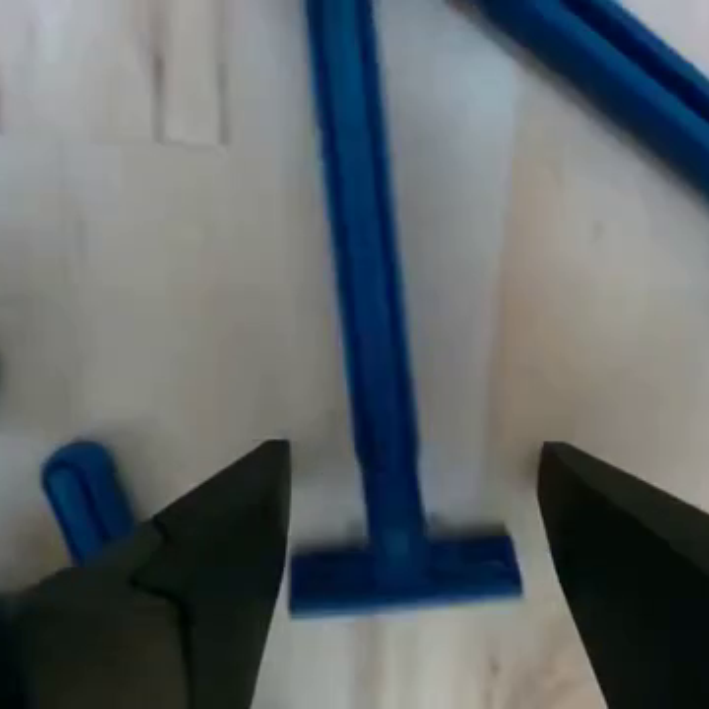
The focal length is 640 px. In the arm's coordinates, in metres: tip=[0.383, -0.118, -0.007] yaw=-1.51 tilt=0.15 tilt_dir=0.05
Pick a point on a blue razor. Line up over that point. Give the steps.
Blue razor: at (375, 375)
Spot straight below the gripper: (416, 466)
Offset right in the image ≈ -0.007 m
Offset up in the image ≈ 0.016 m
Image right, in the arm's axes = (cos(yaw), sin(yaw)) = (cos(-1.51), sin(-1.51)) = (0.061, -0.998)
Image up, in the arm's axes = (-sin(yaw), cos(yaw)) = (0.998, 0.061)
Move = offset right × image right + offset up × image up = -0.007 × (0.061, -0.998) + 0.016 × (0.998, 0.061) = (0.016, 0.008) m
Target = tip + move = (0.383, -0.118) + (0.016, 0.008) = (0.399, -0.110) m
Length of the move = √(0.016² + 0.008²) = 0.018 m
Lined up already (within 0.02 m)? 0.018 < 0.02, so yes
